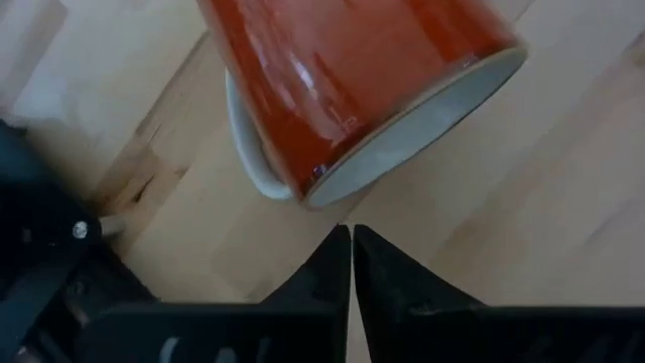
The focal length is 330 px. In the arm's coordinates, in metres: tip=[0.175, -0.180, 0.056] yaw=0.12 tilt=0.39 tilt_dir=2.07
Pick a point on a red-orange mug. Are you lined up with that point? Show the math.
Red-orange mug: at (361, 74)
Going straight down, the gripper lands at: (362, 220)
Gap right in the image ~ 0.004 m
Gap up in the image ~ 0.044 m
Image right, in the arm's axes = (cos(yaw), sin(yaw)) = (cos(0.12), sin(0.12)) = (0.993, 0.120)
Image up, in the arm's axes = (-sin(yaw), cos(yaw)) = (-0.120, 0.993)
Move = gap right * image right + gap up * image up = 0.004 * (0.993, 0.120) + 0.044 * (-0.120, 0.993) = (-0.001, 0.044) m
New position = tip + move = (0.175, -0.180) + (-0.001, 0.044) = (0.174, -0.136) m
Length of the move = sqrt((-0.001)**2 + 0.044**2) = 0.044 m
Lined up (within 0.02 m)? 0.044 >= 0.02, so no
